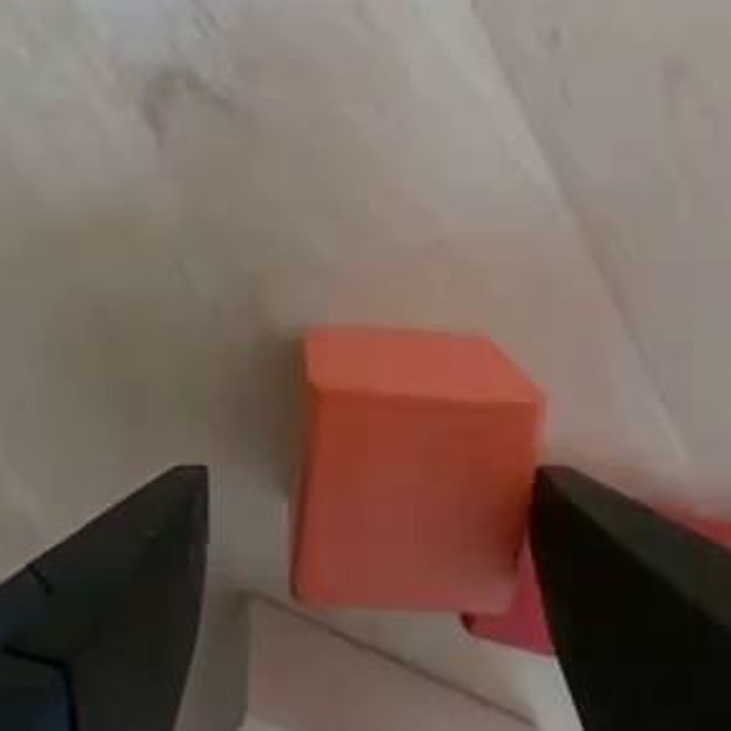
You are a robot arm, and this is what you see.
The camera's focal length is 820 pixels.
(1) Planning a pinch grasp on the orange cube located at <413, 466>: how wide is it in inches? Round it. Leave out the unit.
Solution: 1
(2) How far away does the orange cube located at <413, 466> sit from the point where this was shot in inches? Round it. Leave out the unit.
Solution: 4
